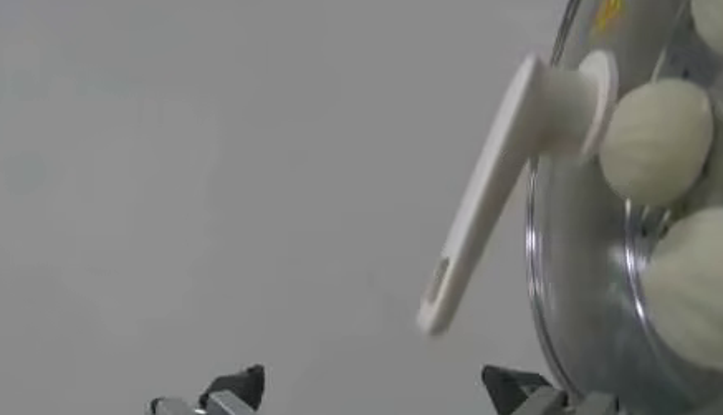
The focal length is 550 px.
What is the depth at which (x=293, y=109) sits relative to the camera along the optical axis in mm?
556

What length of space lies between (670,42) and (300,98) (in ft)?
1.069

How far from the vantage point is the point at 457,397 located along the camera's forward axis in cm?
53.6

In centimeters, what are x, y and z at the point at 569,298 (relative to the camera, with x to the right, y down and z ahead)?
(13.8, 6.0, 35.9)

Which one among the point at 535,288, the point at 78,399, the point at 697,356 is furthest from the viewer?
the point at 78,399

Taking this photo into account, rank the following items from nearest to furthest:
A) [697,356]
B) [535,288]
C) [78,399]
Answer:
[697,356] → [535,288] → [78,399]

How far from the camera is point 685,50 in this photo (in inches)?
14.15

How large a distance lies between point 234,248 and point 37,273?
199mm

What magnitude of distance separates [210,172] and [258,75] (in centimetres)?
11.0

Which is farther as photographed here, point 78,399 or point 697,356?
point 78,399

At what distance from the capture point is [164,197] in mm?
542

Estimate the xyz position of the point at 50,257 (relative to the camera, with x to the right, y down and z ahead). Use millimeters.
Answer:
(-312, 50, 532)

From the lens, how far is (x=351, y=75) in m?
0.561

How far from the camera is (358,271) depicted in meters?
0.544

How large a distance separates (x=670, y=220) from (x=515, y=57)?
10.82 inches

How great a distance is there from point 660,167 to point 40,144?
0.546 m

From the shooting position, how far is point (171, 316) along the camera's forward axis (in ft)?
1.744

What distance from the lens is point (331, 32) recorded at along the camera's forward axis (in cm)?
56.4

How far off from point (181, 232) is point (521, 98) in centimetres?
38.7

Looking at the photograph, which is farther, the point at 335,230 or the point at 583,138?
the point at 335,230

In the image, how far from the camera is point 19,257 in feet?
1.740

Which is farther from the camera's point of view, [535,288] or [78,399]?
[78,399]

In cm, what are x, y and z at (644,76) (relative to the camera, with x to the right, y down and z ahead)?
(19.0, -8.7, 37.6)
